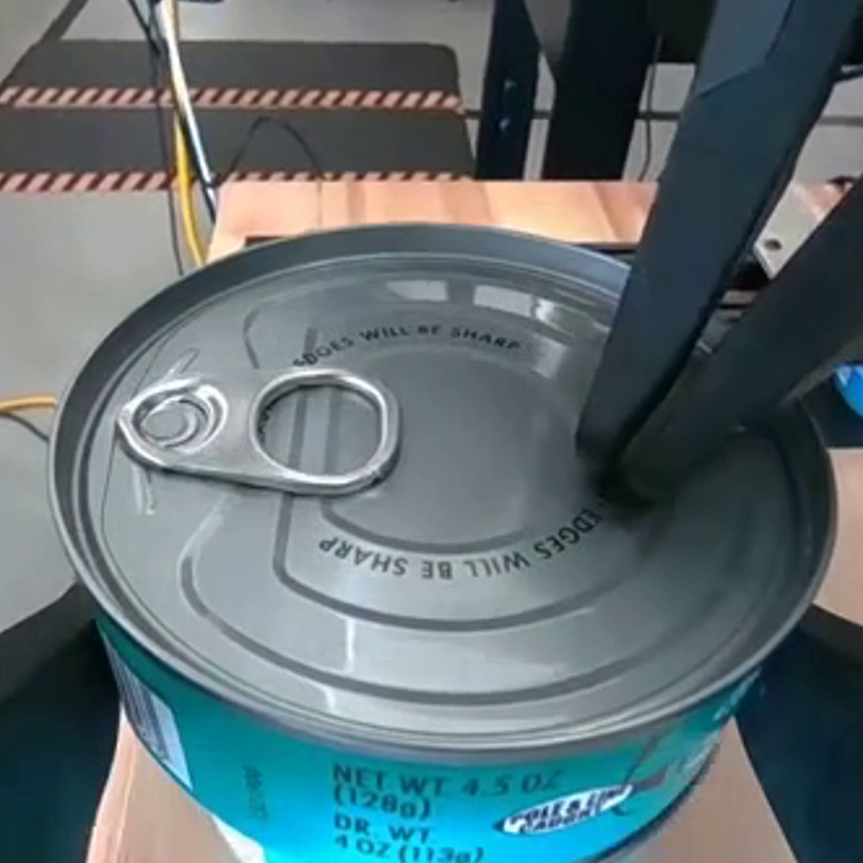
distance, fingertips to the teal-labelled tin near (437, 593) (cm): 3.6
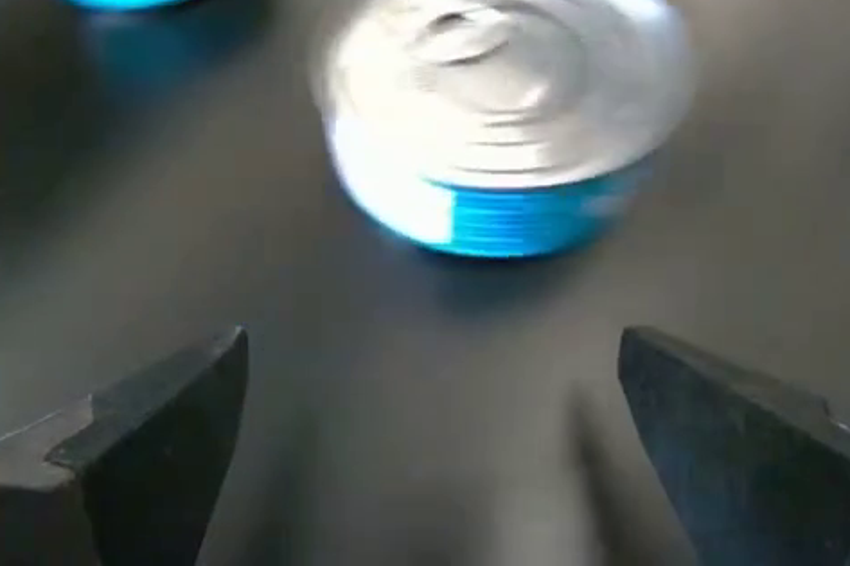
distance, fingertips to the tin near (505, 99) (cm): 5.7
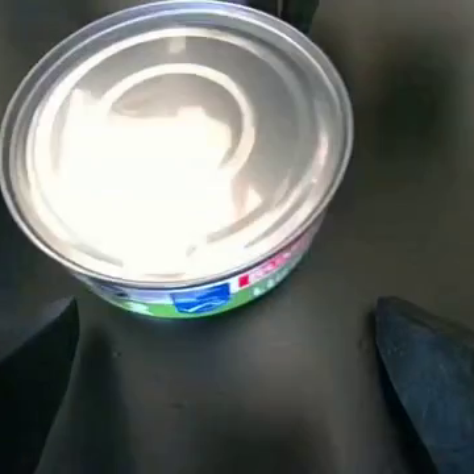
distance, fingertips to the tin near (174, 158) (cm): 4.3
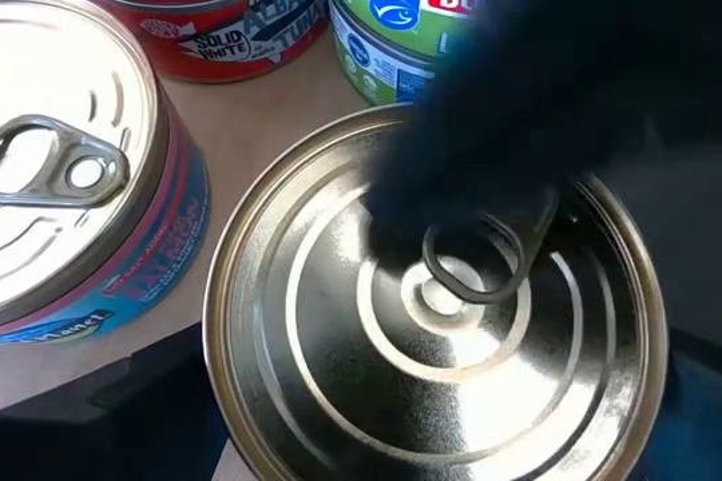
distance, fingertips to the silver-lidded tin near (48, 174) (cm): 8.6
